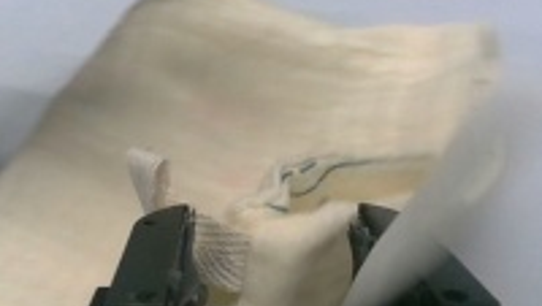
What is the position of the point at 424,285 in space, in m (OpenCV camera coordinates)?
(0.020, 0.018, 0.079)

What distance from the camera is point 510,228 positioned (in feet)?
0.55

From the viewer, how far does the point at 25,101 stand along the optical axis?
257 mm

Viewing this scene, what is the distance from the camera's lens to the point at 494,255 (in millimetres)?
163

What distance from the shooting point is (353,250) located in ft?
0.33

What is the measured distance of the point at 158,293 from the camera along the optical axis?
7.5 centimetres

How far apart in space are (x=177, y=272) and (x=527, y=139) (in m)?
0.14

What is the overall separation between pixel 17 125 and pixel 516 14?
205mm

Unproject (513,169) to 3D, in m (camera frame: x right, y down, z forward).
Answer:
(0.072, 0.005, 0.182)

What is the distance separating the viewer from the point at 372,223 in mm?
100

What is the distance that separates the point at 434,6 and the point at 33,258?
186 mm

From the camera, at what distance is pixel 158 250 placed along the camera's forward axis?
87mm

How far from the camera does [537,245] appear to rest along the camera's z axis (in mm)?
163
